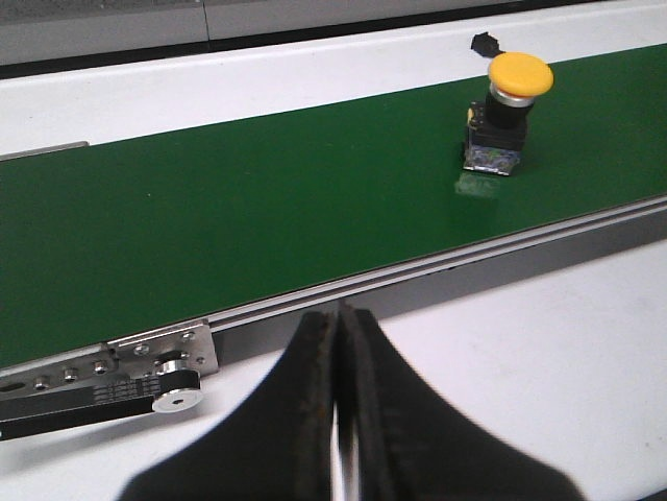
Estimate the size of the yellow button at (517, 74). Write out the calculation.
Physical span ≈ 3.6 cm
Endpoints: (489, 74), (552, 74)
Apparent span = 552 - 489 = 63 px
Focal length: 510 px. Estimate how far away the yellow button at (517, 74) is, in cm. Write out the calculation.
Depth = focal length * physical span / apparent span = 510 * 3.6 / 63 = 29.1 cm
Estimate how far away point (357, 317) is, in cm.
11.4
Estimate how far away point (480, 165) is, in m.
0.349
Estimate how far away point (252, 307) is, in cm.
28.8
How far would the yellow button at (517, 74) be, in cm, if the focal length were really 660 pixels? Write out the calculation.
Depth = focal length * physical span / apparent span = 660 * 3.6 / 63 = 37.7 cm
